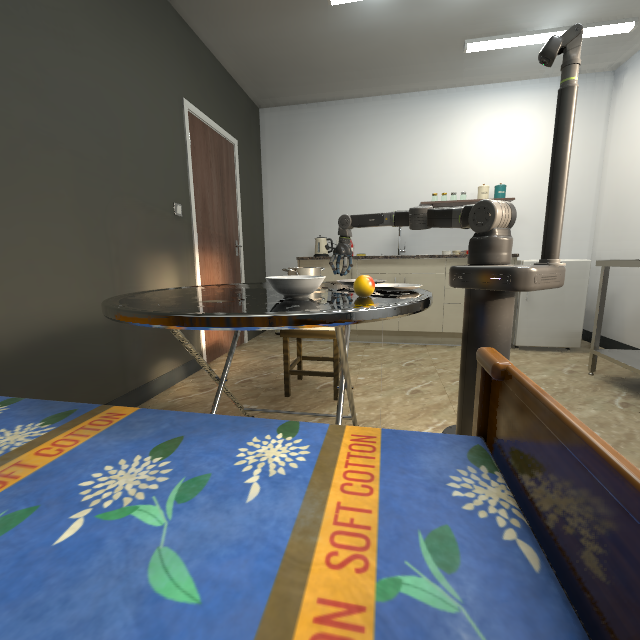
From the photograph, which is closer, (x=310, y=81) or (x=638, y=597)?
(x=638, y=597)

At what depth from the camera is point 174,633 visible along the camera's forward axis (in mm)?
361

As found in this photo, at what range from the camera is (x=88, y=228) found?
168.4 centimetres

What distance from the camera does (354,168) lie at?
3.749 m

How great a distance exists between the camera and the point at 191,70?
8.273ft

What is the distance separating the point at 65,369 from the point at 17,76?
1.248 m

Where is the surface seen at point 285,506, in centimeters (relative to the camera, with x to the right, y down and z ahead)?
(-5.7, 30.7, 54.6)

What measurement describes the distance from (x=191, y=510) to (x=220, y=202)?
290.7 cm

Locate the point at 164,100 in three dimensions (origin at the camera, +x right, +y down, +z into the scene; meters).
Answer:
(-1.045, -1.475, 2.228)

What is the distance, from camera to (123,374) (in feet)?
6.335

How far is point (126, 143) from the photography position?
1915 millimetres

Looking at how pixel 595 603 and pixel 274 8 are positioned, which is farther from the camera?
pixel 274 8

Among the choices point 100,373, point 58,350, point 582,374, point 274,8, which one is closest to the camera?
point 58,350

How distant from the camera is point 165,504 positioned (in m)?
0.554

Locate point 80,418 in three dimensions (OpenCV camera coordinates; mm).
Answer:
(-626, 257, 866)

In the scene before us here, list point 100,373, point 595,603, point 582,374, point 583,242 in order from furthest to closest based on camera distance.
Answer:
point 583,242 > point 582,374 > point 100,373 > point 595,603

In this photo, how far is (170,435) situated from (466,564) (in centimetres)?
64.1

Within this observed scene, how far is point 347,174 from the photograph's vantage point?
377.5cm

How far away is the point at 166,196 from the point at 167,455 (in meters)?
2.072

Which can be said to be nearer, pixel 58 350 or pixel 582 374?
pixel 58 350

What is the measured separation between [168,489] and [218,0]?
9.828ft

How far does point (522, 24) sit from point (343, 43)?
1.356 meters

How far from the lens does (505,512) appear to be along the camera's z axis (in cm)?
52.7
